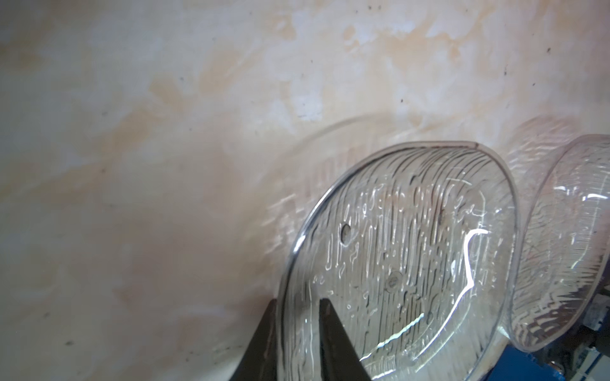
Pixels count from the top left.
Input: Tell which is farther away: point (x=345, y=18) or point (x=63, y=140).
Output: point (x=345, y=18)
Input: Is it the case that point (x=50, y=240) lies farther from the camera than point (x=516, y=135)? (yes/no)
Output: no
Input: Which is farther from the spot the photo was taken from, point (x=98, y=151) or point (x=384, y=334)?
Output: point (x=384, y=334)
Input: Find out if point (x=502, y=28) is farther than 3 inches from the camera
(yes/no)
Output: yes
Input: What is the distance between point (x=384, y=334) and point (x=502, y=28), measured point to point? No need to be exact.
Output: 7 inches
